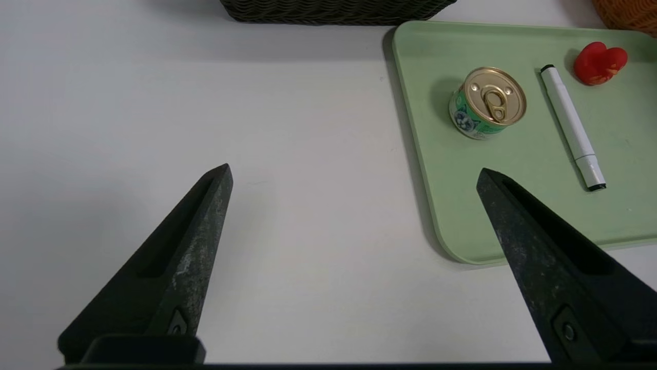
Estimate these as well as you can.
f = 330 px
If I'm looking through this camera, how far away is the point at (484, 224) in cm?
Roughly 31 centimetres
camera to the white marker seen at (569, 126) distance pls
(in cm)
Roughly 35 centimetres
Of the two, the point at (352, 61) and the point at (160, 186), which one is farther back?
The point at (352, 61)
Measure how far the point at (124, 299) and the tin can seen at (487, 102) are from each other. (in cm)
Roughly 33 centimetres
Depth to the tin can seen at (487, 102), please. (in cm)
Roughly 31 centimetres
